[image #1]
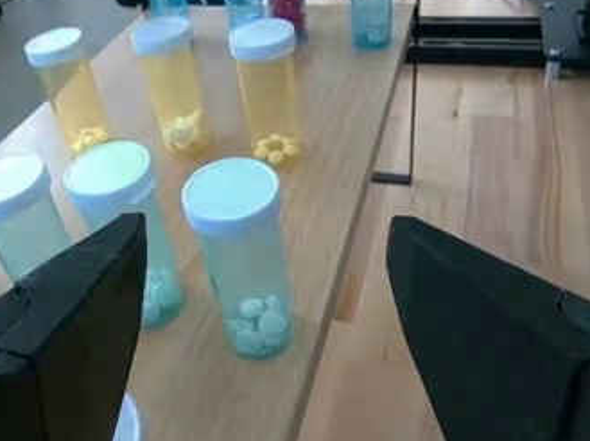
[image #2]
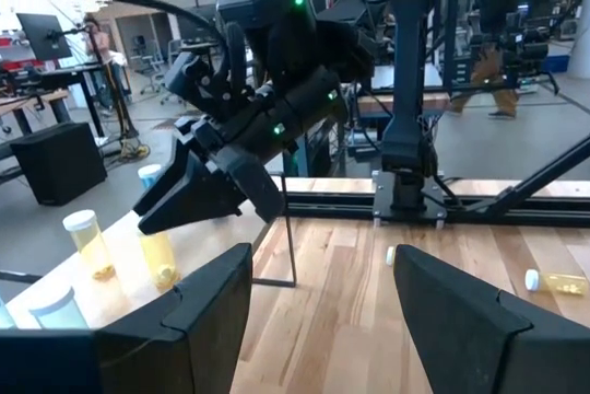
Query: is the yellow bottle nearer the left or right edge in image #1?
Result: left
